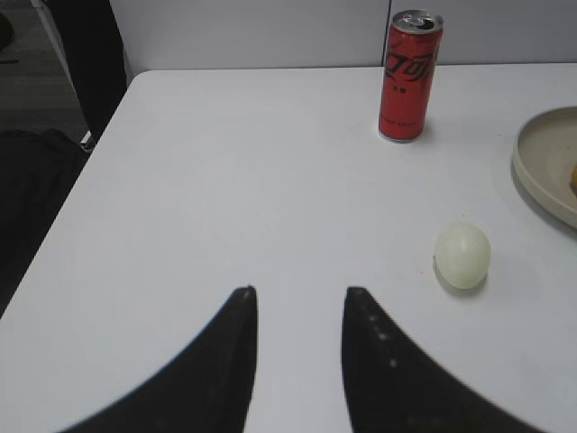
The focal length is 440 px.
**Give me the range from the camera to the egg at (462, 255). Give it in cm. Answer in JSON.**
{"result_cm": 35.5}

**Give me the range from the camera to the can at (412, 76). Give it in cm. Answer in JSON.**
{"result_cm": 46.7}

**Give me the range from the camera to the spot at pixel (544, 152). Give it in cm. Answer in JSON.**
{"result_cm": 47.3}

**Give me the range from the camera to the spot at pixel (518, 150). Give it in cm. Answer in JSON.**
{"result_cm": 45.6}

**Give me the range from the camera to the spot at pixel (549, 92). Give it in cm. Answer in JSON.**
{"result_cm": 56.8}

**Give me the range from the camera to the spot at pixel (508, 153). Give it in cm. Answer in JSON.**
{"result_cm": 48.9}

